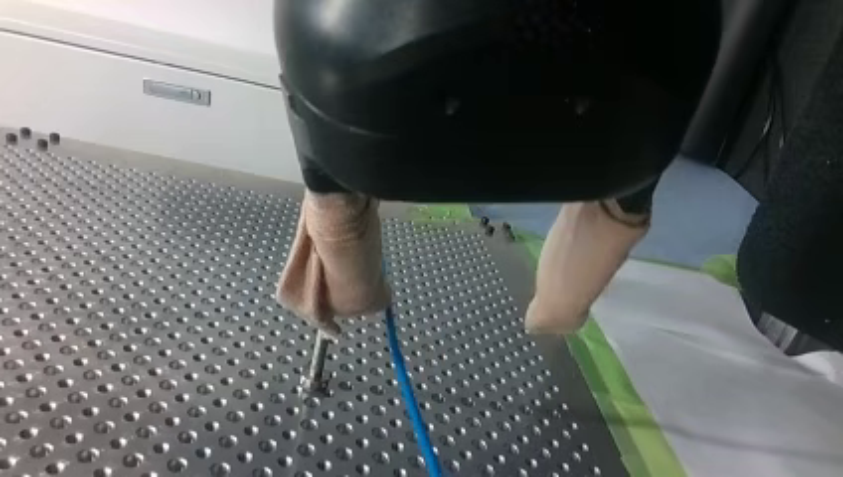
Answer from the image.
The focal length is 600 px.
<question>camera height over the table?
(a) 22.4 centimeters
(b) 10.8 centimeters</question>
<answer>a</answer>
